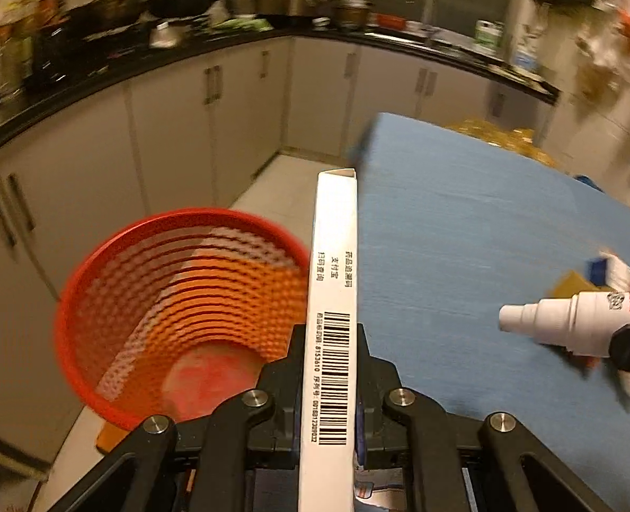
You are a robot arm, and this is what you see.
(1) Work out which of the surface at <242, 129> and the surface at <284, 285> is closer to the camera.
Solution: the surface at <284, 285>
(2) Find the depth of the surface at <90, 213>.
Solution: 63.1 centimeters
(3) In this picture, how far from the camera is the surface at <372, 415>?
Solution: 7.3 centimeters
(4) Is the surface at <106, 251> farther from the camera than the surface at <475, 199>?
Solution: no
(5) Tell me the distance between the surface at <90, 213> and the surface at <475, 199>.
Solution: 78.0 centimeters
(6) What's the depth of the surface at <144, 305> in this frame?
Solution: 27.4 centimeters
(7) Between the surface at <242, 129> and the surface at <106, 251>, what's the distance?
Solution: 120.4 centimeters
